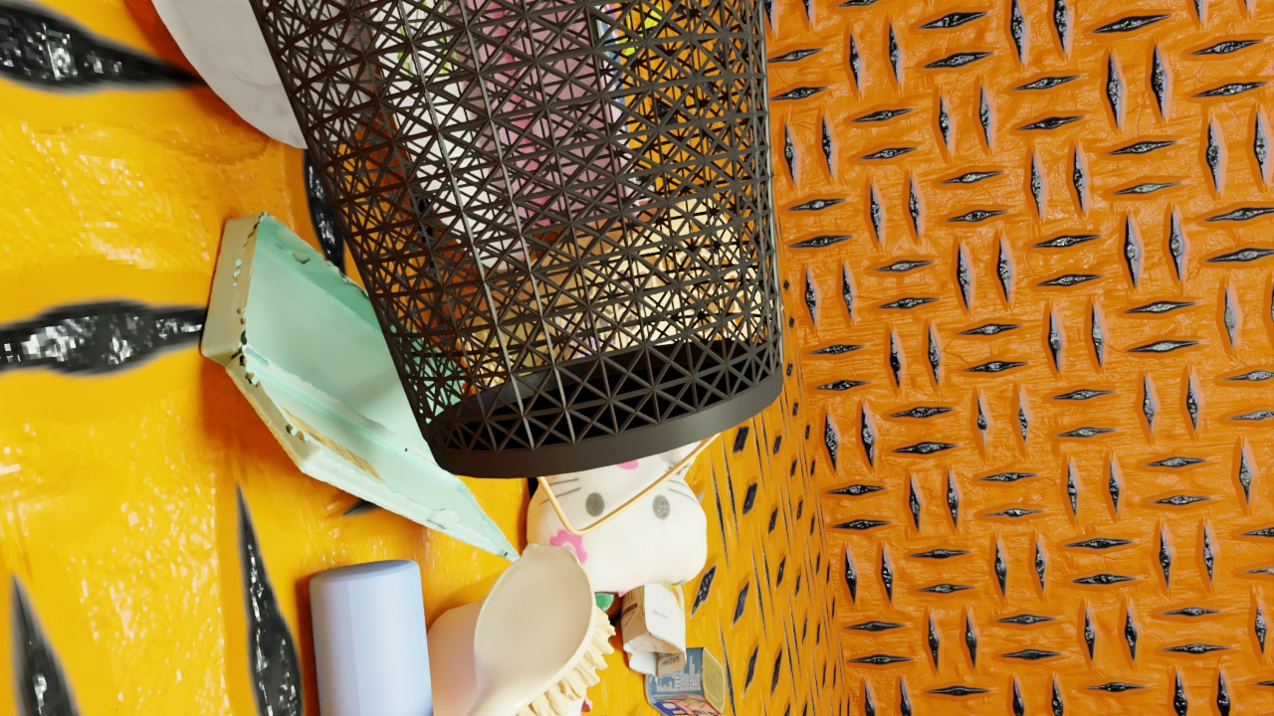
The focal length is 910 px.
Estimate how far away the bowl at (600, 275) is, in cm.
74.8
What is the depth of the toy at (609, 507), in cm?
66.6
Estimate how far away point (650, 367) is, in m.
0.52
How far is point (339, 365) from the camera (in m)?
0.41
